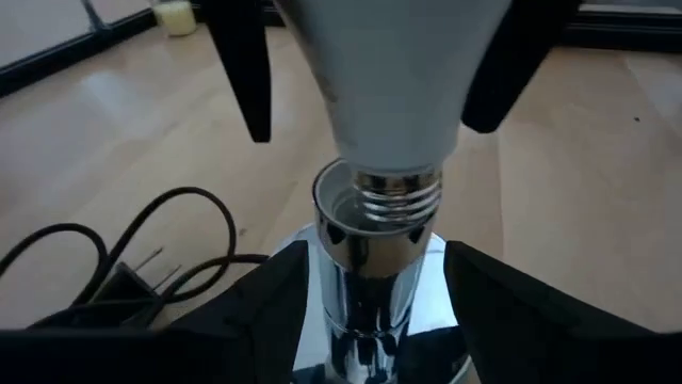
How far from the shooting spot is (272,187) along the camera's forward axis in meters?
0.239

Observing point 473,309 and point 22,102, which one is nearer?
point 473,309

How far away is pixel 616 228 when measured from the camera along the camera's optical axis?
201 mm

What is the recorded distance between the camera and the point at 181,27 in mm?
468

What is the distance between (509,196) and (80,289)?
0.845ft

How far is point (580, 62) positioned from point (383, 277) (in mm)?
400

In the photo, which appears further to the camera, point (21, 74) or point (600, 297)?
point (21, 74)

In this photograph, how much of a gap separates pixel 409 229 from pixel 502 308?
0.026m

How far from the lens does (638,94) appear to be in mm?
312

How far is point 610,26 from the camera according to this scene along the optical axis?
37.8 cm

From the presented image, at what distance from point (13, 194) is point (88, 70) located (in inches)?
8.86

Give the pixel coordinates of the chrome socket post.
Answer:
[368, 267]

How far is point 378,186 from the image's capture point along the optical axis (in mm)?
80

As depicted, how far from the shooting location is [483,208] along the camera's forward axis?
0.216 metres

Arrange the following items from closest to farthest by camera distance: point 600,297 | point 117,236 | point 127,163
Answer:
point 600,297 → point 117,236 → point 127,163

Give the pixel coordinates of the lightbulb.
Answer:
(389, 75)

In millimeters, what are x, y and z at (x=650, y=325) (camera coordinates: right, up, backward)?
(143, -61, -159)

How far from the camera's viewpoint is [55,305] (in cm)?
17.7

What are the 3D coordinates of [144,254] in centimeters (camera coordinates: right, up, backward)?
(-11.6, -3.5, -19.9)
